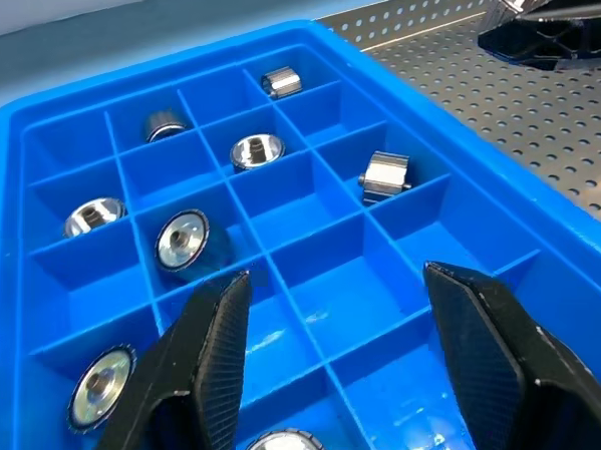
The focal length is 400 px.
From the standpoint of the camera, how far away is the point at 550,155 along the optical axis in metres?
0.28

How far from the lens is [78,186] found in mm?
242

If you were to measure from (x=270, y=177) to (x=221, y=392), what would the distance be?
0.17 metres

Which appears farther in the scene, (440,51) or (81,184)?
(440,51)

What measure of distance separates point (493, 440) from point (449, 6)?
1.550ft

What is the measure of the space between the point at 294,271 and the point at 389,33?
1.070 ft

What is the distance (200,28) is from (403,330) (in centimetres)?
44.0

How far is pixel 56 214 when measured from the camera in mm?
239

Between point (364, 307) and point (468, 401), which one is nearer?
point (468, 401)

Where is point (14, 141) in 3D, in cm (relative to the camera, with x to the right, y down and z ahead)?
(-17.2, -5.0, 23.5)

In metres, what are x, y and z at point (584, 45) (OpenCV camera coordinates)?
(0.103, -0.065, 0.142)

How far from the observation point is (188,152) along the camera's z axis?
10.30 inches

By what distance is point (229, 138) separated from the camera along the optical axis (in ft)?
0.87

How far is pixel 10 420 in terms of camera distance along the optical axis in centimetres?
13.3

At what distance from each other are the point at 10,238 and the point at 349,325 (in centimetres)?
16.7

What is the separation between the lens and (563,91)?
1.057ft

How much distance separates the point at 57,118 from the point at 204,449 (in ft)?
0.89

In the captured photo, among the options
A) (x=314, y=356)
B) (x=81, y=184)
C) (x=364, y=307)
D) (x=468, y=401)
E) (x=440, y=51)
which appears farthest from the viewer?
(x=440, y=51)

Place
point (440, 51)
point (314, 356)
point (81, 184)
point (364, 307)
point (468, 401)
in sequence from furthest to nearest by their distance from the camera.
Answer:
point (440, 51) → point (81, 184) → point (364, 307) → point (314, 356) → point (468, 401)

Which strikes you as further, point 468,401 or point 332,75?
point 332,75

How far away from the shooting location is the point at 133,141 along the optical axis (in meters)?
0.28

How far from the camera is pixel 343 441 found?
6.30 inches

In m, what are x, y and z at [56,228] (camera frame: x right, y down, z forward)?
(-0.144, 0.002, 0.233)
